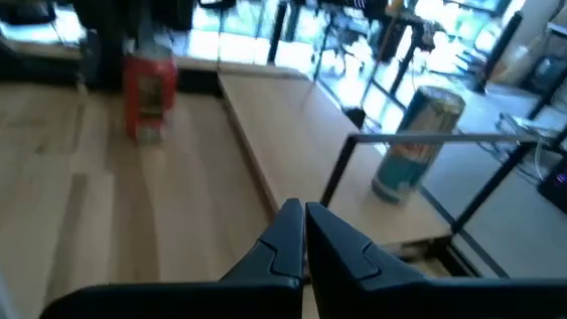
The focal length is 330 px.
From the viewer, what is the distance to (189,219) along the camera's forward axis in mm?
357

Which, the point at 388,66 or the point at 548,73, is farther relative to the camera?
the point at 548,73

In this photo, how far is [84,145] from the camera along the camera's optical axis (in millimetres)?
413

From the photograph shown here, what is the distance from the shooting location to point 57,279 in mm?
271

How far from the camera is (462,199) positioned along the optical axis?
2107 mm

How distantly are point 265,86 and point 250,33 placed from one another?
3087 millimetres

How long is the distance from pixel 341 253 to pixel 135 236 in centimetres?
30.6

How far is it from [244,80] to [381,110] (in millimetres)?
2588

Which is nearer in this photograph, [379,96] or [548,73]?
[379,96]

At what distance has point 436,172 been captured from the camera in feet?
7.607

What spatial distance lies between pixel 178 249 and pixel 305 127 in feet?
0.857

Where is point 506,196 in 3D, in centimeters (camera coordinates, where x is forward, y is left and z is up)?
(226.2, -154.3, -25.9)

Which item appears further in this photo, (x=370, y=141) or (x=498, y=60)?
(x=498, y=60)

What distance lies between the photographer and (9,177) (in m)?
0.343

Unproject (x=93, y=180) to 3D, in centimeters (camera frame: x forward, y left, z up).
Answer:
(36.9, 21.8, -2.4)

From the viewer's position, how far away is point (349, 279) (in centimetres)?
6.1

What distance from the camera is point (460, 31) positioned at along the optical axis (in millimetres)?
4124

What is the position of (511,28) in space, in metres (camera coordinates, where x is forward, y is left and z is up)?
(3.753, -2.628, 1.512)

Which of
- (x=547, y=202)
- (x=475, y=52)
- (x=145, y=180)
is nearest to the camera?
(x=145, y=180)

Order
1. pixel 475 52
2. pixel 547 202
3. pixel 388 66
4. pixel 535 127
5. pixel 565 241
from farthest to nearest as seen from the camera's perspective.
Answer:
pixel 475 52 → pixel 388 66 → pixel 535 127 → pixel 547 202 → pixel 565 241

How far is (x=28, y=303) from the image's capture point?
0.251 meters

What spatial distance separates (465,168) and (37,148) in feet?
8.714

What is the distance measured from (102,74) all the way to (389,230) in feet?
1.602
